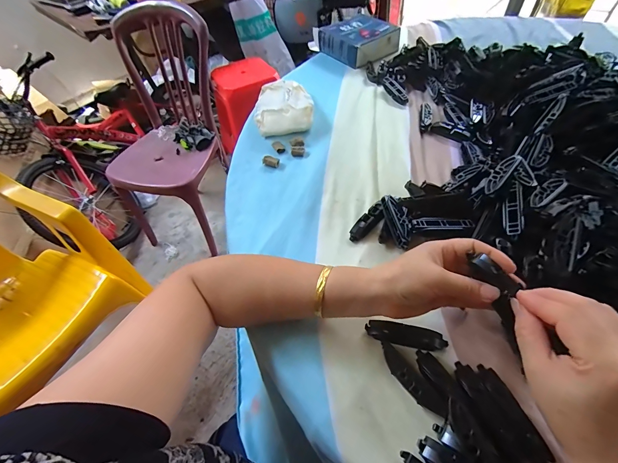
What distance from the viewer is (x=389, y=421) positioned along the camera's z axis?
272 mm

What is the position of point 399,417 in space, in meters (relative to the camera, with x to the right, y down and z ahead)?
(0.083, 0.170, 0.273)

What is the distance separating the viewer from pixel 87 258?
972 mm

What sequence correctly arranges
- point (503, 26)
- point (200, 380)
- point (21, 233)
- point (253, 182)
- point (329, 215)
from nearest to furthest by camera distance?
1. point (329, 215)
2. point (253, 182)
3. point (503, 26)
4. point (200, 380)
5. point (21, 233)

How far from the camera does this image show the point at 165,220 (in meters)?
1.64

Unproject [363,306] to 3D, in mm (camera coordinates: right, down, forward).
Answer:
(51, 70, 279)

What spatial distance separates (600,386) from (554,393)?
3.0cm

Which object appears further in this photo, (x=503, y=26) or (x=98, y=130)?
(x=98, y=130)

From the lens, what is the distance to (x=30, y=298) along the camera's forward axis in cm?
97.5

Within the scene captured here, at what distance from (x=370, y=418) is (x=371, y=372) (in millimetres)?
39

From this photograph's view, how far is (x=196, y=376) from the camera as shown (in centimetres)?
109.4

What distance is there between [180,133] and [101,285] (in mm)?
665

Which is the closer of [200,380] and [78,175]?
[200,380]

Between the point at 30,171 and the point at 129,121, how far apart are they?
1.890ft

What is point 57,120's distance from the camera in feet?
6.53

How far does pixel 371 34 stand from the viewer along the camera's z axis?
688 millimetres

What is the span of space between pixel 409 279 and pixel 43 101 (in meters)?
2.63

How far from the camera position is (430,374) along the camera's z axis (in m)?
0.29

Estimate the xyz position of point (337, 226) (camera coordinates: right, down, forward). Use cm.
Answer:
(4.0, -0.7, 41.5)

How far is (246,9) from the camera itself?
6.289 ft

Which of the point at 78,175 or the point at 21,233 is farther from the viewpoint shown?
the point at 78,175

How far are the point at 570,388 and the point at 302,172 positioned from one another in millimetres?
402

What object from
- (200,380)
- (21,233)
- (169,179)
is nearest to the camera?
(200,380)
